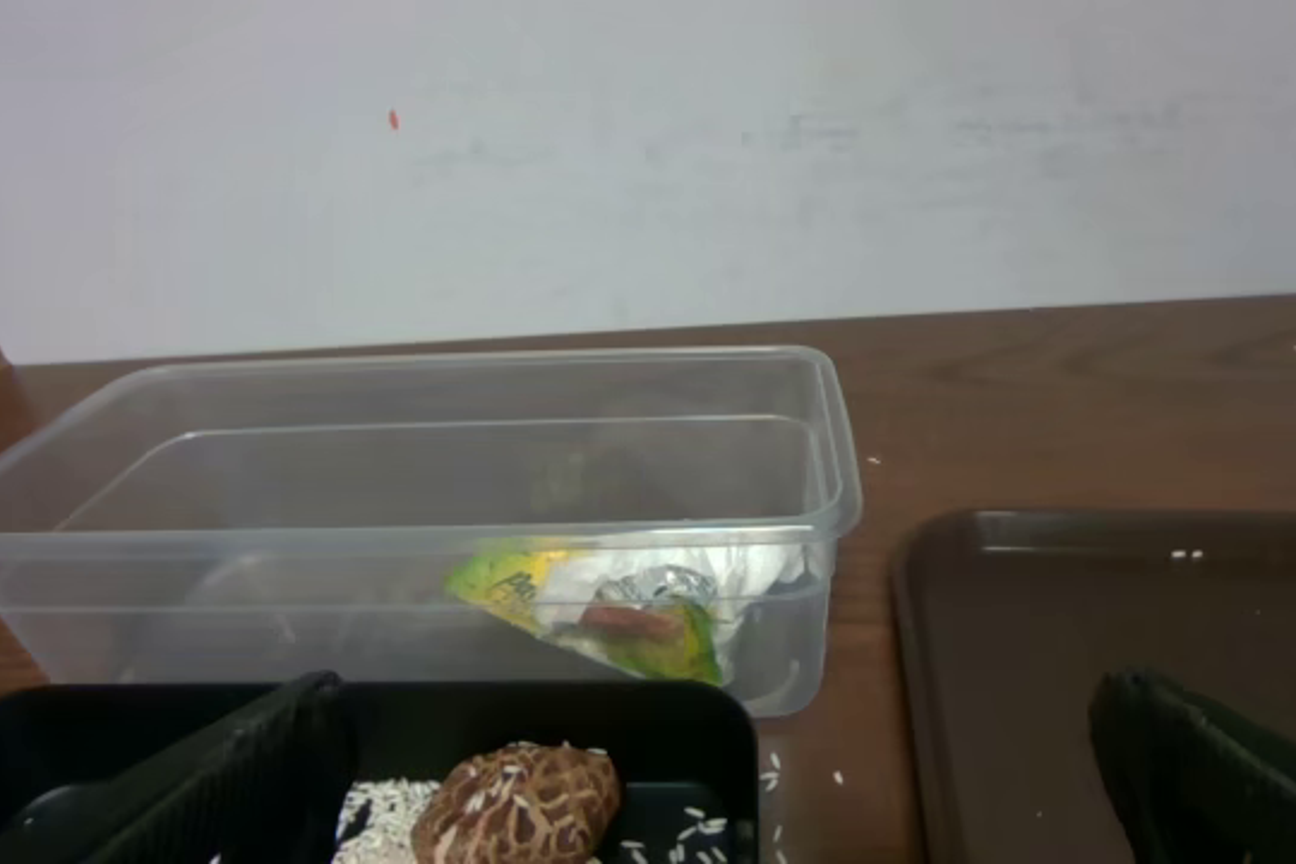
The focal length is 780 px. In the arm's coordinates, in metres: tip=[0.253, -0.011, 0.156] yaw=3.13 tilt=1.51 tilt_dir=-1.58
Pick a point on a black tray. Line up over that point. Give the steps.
Black tray: pixel (54, 740)
Where the gripper would land: below the picture
Gap right in the picture: about -0.238 m
Gap up in the picture: about 0.112 m
Picture right, in the arm's axes = (cos(yaw), sin(yaw)) = (cos(3.13), sin(3.13)) = (-1.000, 0.012)
Picture up, in the arm's axes = (-sin(yaw), cos(yaw)) = (-0.012, -1.000)
Move = gap right * picture right + gap up * picture up = -0.238 * (-1.000, 0.012) + 0.112 * (-0.012, -1.000) = (0.237, -0.115) m
Target = tip + move = (0.253, -0.011) + (0.237, -0.115) = (0.490, -0.126) m
Length of the move = sqrt(0.237^2 + (-0.115)^2) = 0.263 m
Lined up to begin with (within 0.02 m)? 0.263 >= 0.02, so no
